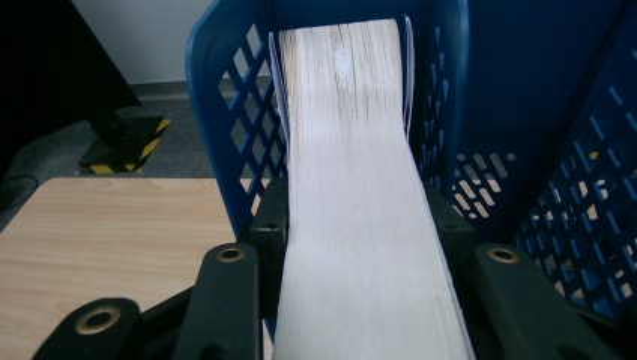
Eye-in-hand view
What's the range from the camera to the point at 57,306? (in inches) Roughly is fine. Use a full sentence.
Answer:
The point at 57,306 sits 14 inches from the camera.
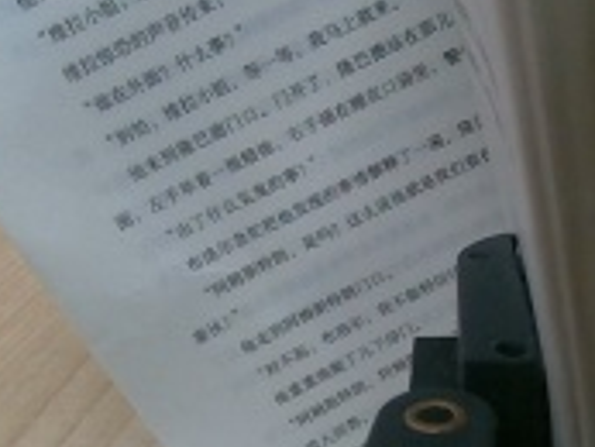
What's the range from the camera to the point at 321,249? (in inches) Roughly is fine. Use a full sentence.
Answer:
The point at 321,249 sits 6 inches from the camera.
